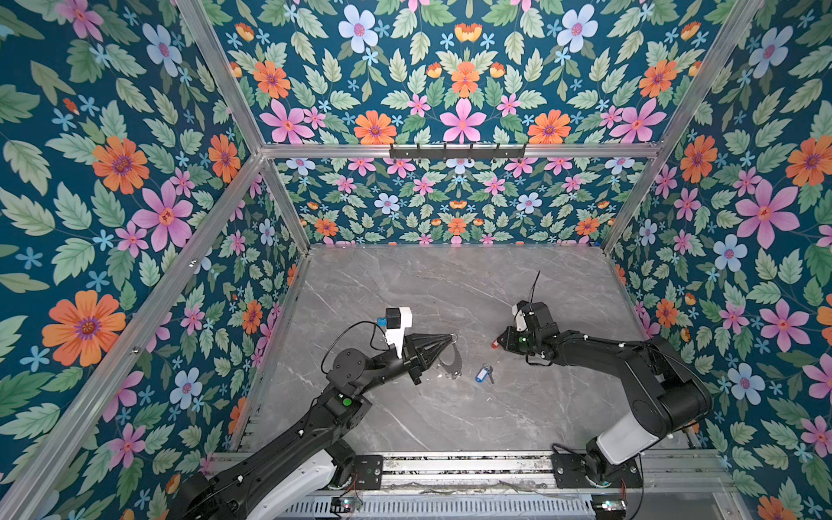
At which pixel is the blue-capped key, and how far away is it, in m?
(482, 372), 0.915 m
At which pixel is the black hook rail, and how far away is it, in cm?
(420, 154), 93.5 cm
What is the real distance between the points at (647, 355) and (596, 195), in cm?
73.3
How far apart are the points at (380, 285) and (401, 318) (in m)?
0.560
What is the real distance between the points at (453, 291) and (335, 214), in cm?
50.8
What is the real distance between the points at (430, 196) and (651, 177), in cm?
70.7
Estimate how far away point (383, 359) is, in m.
0.614
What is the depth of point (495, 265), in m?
1.178
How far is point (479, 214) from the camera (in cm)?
116.1
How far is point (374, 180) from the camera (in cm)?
105.0
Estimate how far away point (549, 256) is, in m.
1.208
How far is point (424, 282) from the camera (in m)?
1.136
